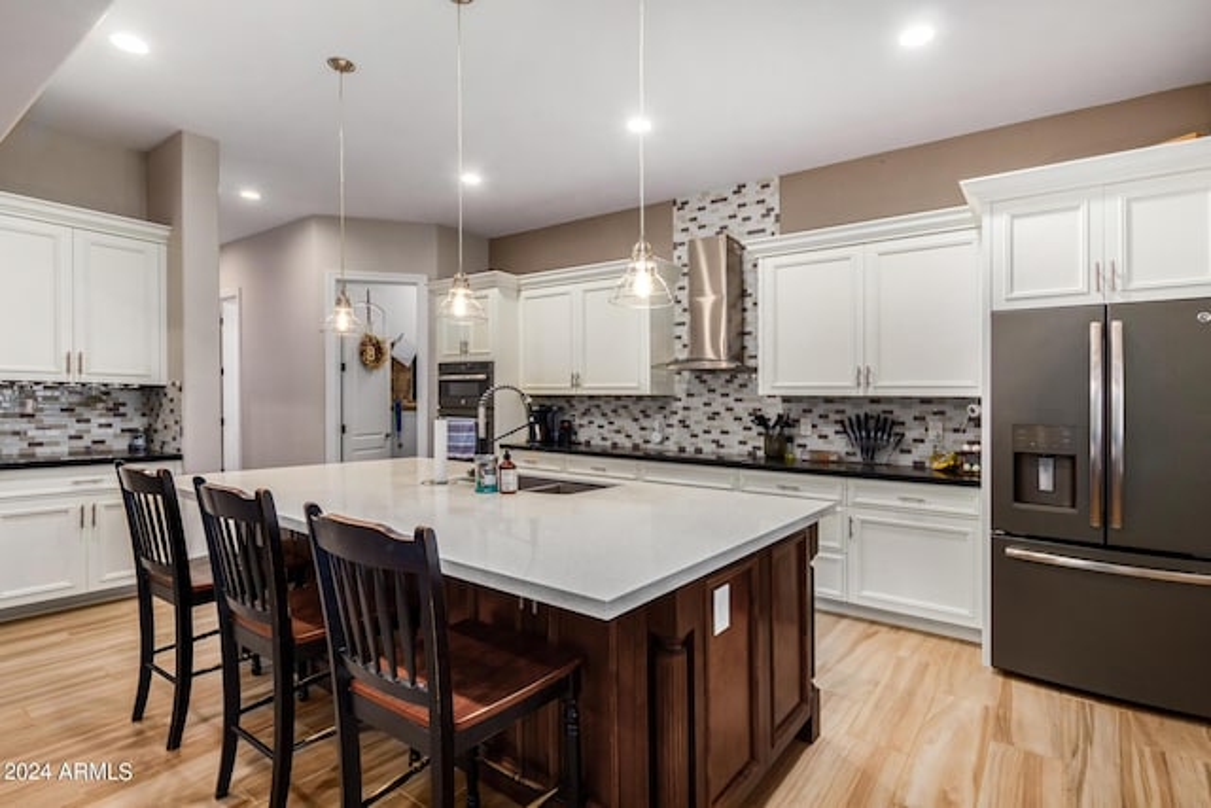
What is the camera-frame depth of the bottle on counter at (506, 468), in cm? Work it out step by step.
Opposite edges: (507, 449), (508, 494)
True size parallel to the image plane ≈ 18.1 cm
Size in the image = √((508 − 507)² + (494 − 449)²) = 45 px
Focal length ≈ 630 px
Depth = focal length × true size / size in the image = 630 × 18.1 / 45 = 253.4 cm
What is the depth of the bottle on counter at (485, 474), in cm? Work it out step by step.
Opposite edges: (485, 454), (486, 493)
True size parallel to the image plane ≈ 16.1 cm
Size in the image = √((486 − 485)² + (493 − 454)²) = 39 px
Depth = focal length × true size / size in the image = 630 × 16.1 / 39 = 260.1 cm
